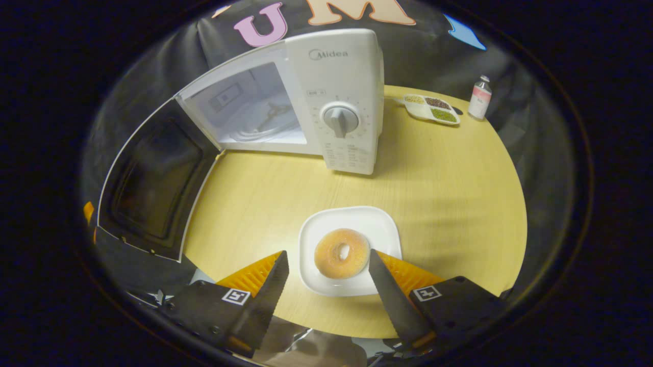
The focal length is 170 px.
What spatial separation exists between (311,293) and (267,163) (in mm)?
302

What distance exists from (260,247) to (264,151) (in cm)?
25.4

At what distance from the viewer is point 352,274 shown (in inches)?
7.08

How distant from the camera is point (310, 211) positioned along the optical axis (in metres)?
0.259

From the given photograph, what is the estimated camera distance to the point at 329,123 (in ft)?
0.583

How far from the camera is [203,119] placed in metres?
0.284

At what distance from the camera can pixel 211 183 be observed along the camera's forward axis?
35.5 centimetres

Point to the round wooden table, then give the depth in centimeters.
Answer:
(449, 173), 23.5 centimeters

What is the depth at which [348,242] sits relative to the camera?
0.656 ft

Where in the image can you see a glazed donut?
[342, 253]

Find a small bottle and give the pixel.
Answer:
(479, 97)

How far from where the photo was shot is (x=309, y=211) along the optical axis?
0.850ft

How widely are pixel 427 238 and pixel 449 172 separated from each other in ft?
0.484

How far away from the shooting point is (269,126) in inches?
13.01

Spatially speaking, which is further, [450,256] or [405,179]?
[405,179]

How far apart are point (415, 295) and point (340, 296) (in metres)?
0.153

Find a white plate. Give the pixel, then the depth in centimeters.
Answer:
(377, 219), 22.1 centimeters

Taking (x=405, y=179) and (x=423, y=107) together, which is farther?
(x=423, y=107)

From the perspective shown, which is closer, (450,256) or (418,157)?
(450,256)

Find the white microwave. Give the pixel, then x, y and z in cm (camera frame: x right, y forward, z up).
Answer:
(331, 97), at (0.4, 14.4, 10.7)

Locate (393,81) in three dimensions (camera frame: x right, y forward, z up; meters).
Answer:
(0.235, 0.423, 0.433)

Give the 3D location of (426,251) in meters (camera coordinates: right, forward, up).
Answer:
(0.141, 0.183, -0.102)
